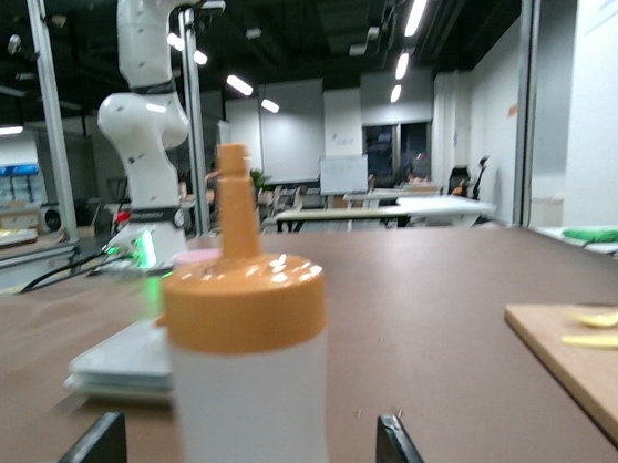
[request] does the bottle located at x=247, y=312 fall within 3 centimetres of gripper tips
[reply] No
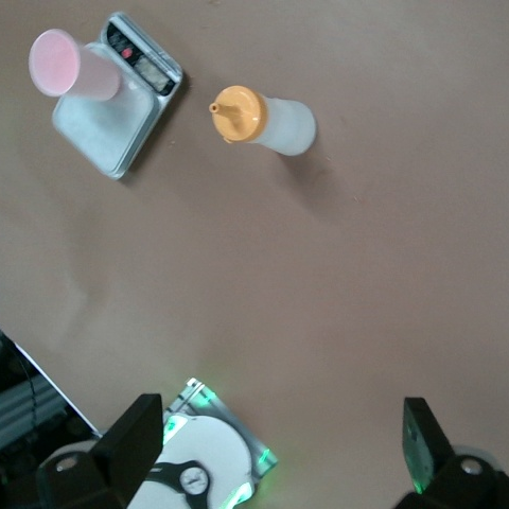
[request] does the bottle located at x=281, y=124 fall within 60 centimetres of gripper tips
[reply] Yes
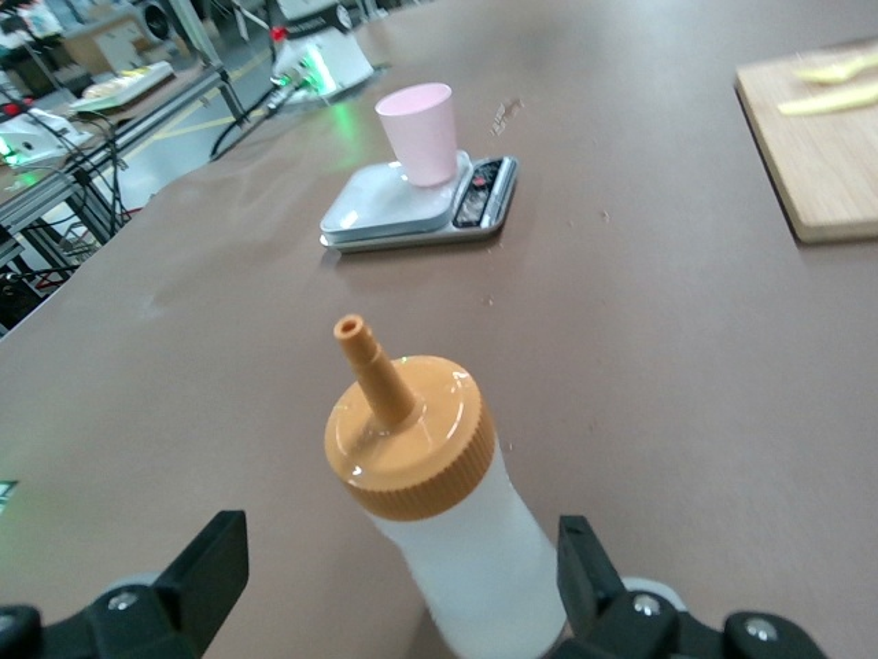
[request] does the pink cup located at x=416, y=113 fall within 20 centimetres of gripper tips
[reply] No
